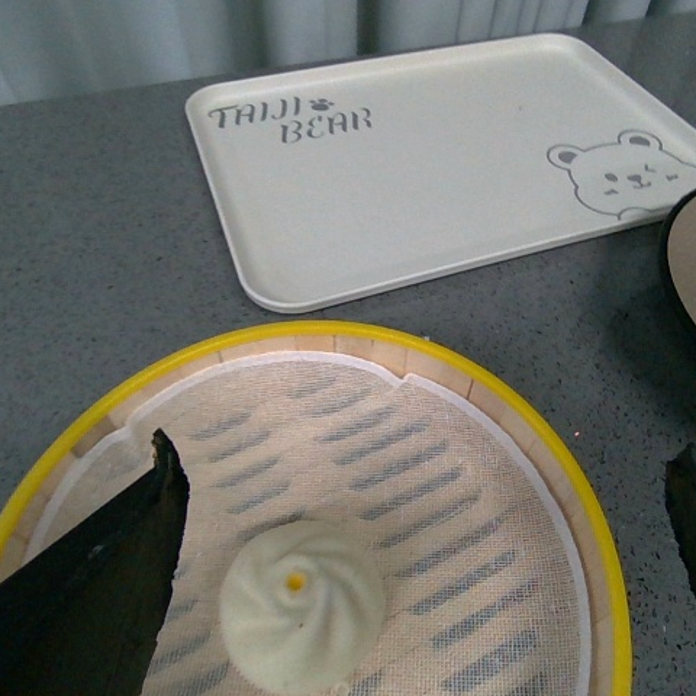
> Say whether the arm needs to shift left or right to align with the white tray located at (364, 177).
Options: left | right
left
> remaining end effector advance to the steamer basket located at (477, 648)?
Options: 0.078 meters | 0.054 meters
0.054 meters
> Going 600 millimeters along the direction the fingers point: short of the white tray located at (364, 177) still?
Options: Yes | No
No
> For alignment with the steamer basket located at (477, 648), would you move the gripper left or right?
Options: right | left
right
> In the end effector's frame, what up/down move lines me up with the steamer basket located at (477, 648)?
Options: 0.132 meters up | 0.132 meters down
0.132 meters down
